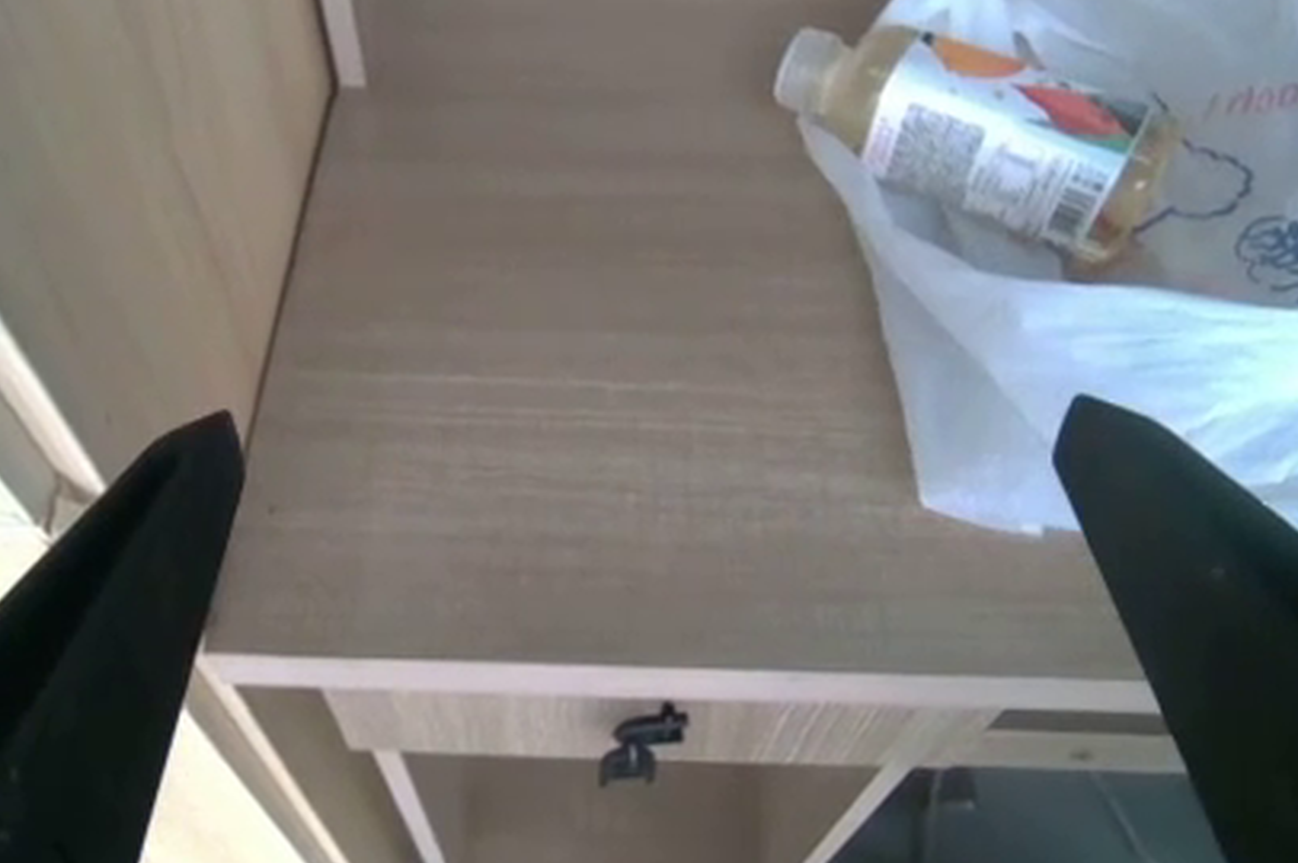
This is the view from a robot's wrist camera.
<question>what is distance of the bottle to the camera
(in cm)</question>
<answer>44</answer>
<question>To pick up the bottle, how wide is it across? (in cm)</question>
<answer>7</answer>
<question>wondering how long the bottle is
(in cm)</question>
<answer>17</answer>
